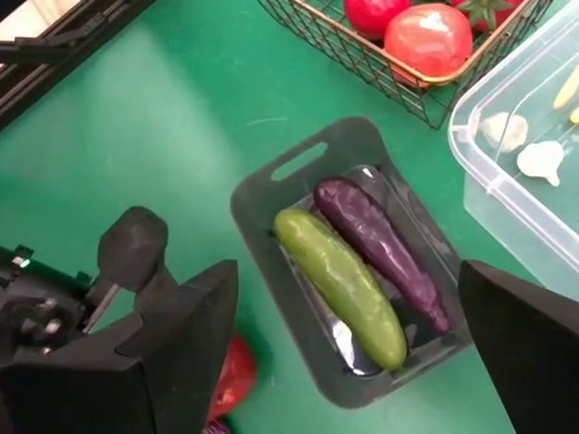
Prompt: If the purple eggplant were slid straight up to the top edge of the photo, would it still be in the right half?
Options: no | yes
Response: yes

Prompt: Panning which way, right or left, would be a mistake if you want the purple eggplant centred in the shot?
Options: right | left
Response: left

